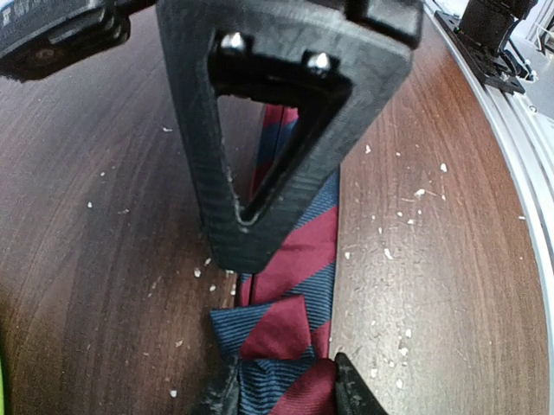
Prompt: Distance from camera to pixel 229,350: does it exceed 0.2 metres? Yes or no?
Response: No

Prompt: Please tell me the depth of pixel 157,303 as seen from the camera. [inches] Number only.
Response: 4.6

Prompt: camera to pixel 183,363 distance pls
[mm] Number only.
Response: 106

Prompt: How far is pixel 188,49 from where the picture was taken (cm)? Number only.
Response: 5.6

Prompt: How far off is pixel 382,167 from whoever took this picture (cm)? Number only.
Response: 16.5

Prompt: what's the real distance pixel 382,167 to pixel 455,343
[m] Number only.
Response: 0.106

